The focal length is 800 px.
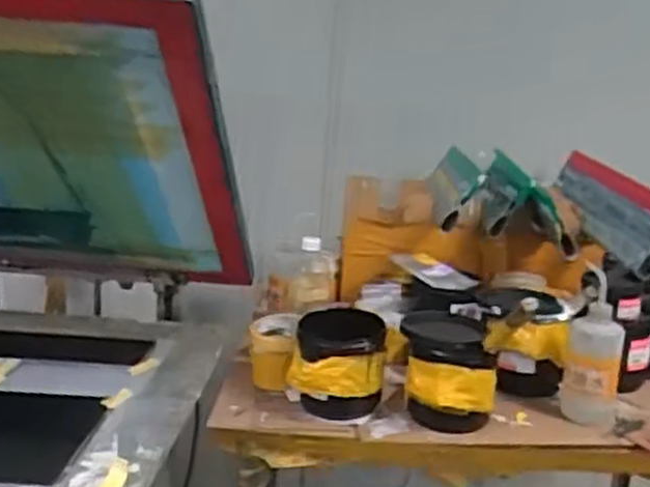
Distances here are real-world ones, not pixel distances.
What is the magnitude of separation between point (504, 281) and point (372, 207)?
30.1cm

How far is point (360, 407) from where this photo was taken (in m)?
1.123

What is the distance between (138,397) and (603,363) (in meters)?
0.652

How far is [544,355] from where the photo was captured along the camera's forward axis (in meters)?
1.194

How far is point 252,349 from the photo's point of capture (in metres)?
1.228

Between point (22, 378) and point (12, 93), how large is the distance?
418 millimetres

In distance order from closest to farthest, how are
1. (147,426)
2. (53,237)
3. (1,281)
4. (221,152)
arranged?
(147,426) < (221,152) < (53,237) < (1,281)

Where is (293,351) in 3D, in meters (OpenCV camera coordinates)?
(-0.044, 0.154, 1.143)

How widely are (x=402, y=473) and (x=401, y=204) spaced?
0.901 metres

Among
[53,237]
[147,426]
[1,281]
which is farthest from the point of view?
[1,281]

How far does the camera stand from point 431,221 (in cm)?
150.9

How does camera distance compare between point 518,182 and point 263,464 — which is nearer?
point 263,464

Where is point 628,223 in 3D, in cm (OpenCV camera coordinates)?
(52.7, -3.5, 137.0)

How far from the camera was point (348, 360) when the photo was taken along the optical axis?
3.546ft

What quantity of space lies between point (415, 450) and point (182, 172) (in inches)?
19.74

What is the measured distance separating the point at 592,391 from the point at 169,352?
653 millimetres

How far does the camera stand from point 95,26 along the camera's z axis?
0.827 meters

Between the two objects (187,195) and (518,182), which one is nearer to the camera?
(187,195)

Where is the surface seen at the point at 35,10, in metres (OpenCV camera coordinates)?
(-0.291, -0.235, 0.823)

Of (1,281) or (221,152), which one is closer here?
(221,152)

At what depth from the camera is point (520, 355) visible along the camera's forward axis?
3.989 feet

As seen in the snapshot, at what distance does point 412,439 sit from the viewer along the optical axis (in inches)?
42.78

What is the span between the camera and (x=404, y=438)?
3.576ft
